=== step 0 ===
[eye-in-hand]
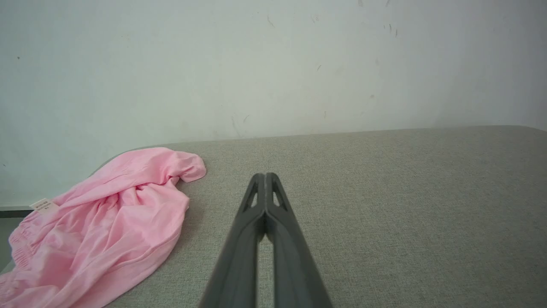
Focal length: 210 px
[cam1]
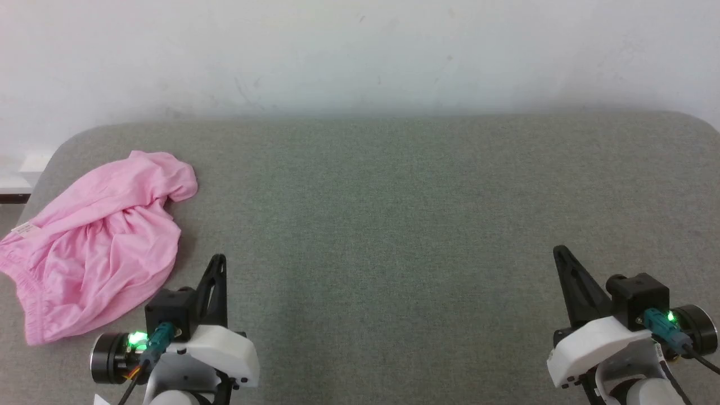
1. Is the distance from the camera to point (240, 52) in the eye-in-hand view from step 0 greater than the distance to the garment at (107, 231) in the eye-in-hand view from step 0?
yes
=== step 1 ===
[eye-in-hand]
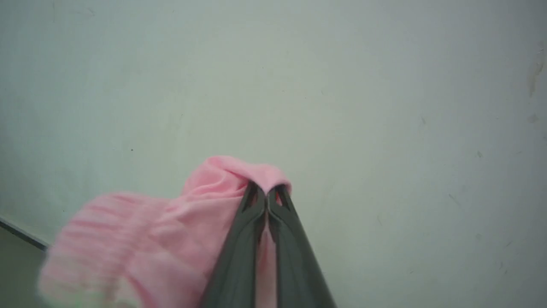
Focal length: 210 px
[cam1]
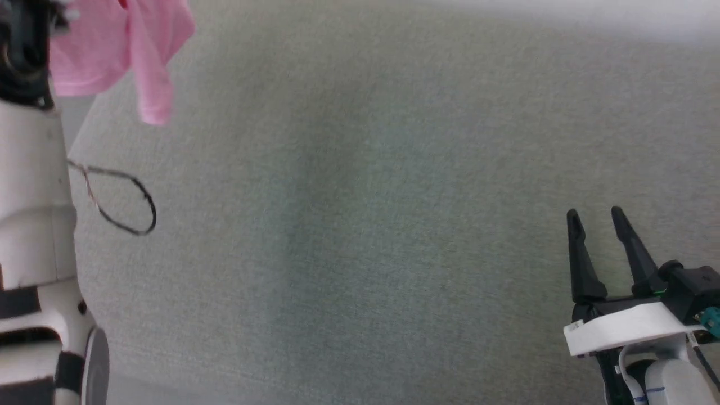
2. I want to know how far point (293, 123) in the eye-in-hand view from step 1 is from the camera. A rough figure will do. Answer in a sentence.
Point (293, 123) in the eye-in-hand view from step 1 lies at roughly 0.45 m from the camera.
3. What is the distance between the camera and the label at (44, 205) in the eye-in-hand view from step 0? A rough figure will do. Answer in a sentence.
The distance from the camera to the label at (44, 205) in the eye-in-hand view from step 0 is 0.29 m.
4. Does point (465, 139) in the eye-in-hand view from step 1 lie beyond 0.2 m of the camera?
yes
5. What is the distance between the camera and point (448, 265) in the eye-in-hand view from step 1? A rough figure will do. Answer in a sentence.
The distance from the camera to point (448, 265) in the eye-in-hand view from step 1 is 0.42 m.
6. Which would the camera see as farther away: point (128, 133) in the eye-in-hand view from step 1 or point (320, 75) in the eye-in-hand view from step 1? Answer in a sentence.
Of point (128, 133) in the eye-in-hand view from step 1 and point (320, 75) in the eye-in-hand view from step 1, the one sitting further away is point (128, 133) in the eye-in-hand view from step 1.
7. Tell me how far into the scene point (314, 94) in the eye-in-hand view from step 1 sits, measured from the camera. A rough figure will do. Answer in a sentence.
The z-distance from the camera to point (314, 94) in the eye-in-hand view from step 1 is 0.42 m.
